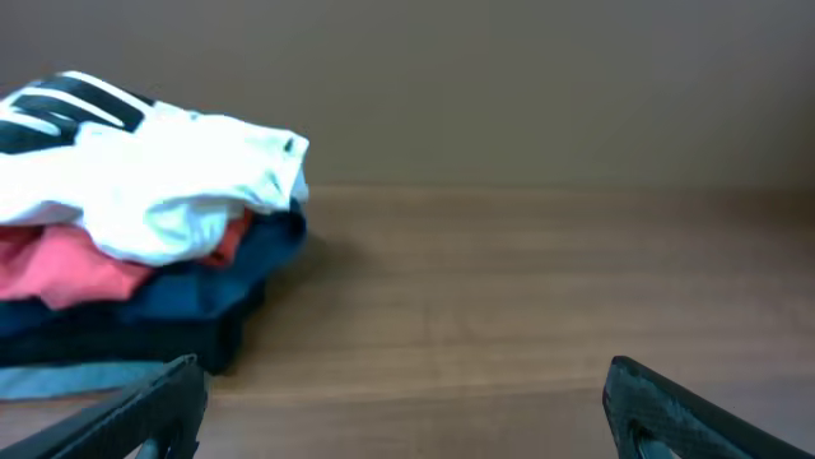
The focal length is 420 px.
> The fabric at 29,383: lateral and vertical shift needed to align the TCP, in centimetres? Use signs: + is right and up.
-25.0, -13.8
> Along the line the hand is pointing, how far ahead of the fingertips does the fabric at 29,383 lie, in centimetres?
12.8
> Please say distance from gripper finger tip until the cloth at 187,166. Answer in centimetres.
24.7
